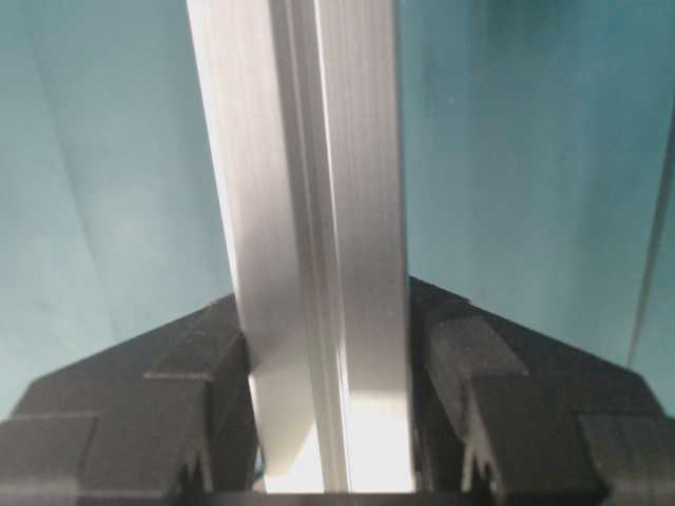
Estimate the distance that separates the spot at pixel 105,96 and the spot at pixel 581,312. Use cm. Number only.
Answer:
30.2
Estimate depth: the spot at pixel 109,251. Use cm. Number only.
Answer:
41.5
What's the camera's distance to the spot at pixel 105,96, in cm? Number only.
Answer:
37.2
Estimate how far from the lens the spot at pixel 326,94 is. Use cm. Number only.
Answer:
10.4
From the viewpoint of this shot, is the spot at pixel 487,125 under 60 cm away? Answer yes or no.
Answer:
Yes.
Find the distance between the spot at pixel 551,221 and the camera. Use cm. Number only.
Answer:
38.7
